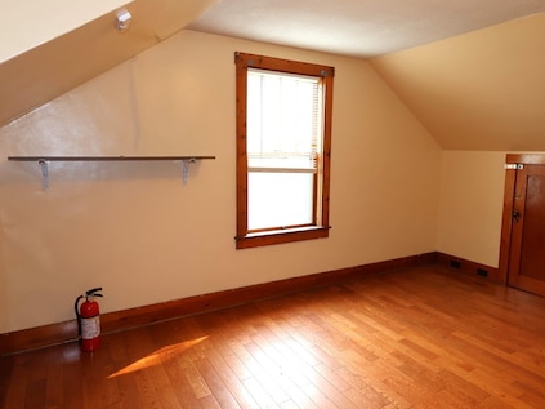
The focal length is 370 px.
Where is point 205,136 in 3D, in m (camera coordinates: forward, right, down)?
(3.14, -0.55, -0.57)

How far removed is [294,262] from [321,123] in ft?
4.68

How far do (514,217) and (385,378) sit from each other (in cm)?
255

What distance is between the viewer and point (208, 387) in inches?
90.1

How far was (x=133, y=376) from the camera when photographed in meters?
2.42

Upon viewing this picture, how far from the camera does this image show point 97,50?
5.89 feet

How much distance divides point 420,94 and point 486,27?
47.2 inches

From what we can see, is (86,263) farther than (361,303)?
No

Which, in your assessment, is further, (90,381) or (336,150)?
(336,150)

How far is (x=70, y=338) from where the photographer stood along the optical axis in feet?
9.40

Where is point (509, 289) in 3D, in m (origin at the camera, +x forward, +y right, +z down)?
(3.81, 2.51, 0.89)

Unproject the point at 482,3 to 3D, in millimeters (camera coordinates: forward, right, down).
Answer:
(2290, 1349, -1290)

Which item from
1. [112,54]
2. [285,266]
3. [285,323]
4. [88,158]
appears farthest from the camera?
[285,266]

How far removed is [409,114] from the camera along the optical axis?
14.0 feet

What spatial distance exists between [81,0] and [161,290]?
2.46 meters

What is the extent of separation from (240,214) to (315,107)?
1.33 m

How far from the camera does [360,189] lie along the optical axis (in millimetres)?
4062

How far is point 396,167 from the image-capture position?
169 inches

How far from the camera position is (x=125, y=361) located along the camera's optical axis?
258 cm

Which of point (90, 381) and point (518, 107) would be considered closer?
point (90, 381)

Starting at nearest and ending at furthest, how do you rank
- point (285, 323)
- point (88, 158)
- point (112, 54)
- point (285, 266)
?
point (112, 54) → point (88, 158) → point (285, 323) → point (285, 266)

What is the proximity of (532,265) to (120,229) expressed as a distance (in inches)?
155

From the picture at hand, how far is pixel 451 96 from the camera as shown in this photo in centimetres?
365
